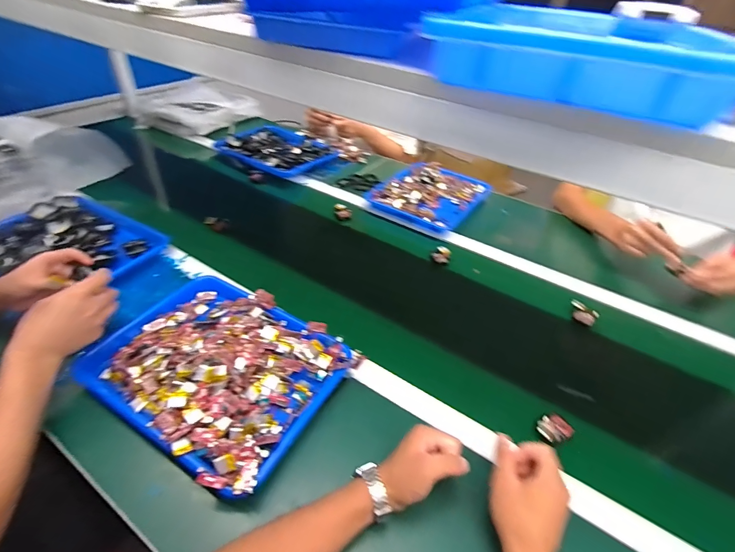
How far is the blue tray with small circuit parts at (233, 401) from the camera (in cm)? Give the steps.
Endpoints: (101, 342), (267, 480)
Real size: about 31.8 cm
Apparent size = sqrt((267 - 101)^2 + (480 - 342)^2) = 216 px
Focal length: about 370 px
Depth = focal length * real size / apparent size = 370 * 31.8 / 216 = 54.5 cm
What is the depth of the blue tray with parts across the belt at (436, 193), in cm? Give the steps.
Endpoints: (366, 199), (491, 189)
Real size: about 33.9 cm
Apparent size = sqrt((491 - 366)^2 + (199 - 189)^2) = 125 px
Depth = focal length * real size / apparent size = 370 * 33.9 / 125 = 100.3 cm
